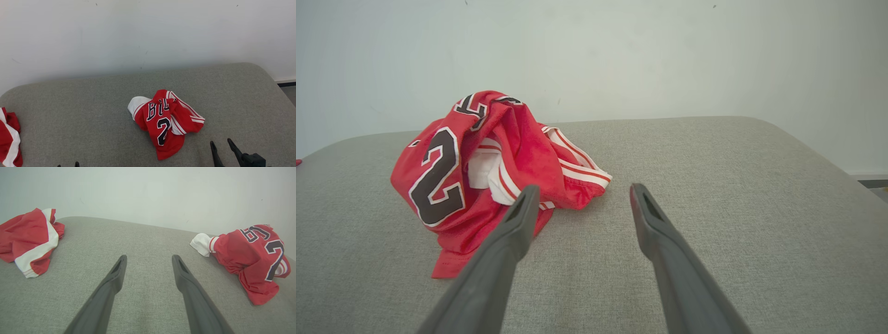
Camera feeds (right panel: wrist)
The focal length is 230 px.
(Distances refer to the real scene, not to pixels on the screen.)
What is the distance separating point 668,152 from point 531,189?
0.286m

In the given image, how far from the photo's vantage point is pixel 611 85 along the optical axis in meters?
0.598

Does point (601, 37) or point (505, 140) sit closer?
point (505, 140)

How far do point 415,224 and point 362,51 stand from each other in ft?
2.183

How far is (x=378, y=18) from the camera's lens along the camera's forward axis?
535 millimetres

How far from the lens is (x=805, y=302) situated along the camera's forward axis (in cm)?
17.6

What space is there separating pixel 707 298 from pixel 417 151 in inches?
9.61

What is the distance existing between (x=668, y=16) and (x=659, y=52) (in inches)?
2.91

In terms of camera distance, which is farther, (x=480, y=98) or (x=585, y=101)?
(x=585, y=101)

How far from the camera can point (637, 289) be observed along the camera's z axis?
19.4 cm

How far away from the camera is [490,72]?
0.596 m

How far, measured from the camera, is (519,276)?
209mm

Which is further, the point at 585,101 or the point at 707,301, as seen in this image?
the point at 585,101

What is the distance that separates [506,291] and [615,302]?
0.461 ft

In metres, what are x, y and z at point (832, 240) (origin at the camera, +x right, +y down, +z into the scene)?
(0.240, 0.055, 0.215)

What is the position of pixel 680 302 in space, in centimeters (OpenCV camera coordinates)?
(2.5, 3.3, 6.3)

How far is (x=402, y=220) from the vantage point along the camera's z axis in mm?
265

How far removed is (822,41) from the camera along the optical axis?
50.1cm

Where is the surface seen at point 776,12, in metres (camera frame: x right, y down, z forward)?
(0.411, -0.386, 0.481)

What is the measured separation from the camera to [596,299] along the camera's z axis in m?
0.191

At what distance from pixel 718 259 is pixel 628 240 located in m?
0.083

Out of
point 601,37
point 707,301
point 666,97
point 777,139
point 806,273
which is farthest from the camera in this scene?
point 666,97

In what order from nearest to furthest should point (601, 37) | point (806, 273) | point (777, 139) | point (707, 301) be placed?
point (707, 301) → point (806, 273) → point (777, 139) → point (601, 37)
